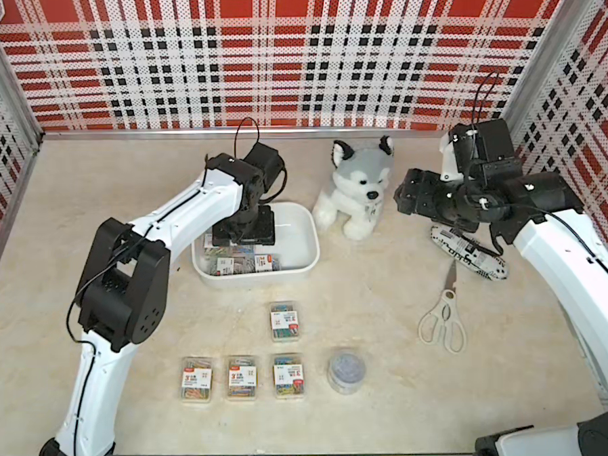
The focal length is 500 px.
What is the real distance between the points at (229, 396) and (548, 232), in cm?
56.4
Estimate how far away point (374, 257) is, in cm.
102.9
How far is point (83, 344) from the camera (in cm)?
59.7
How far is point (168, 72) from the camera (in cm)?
116.0
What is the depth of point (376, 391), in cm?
84.9
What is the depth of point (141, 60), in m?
1.133
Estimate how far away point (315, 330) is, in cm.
91.7
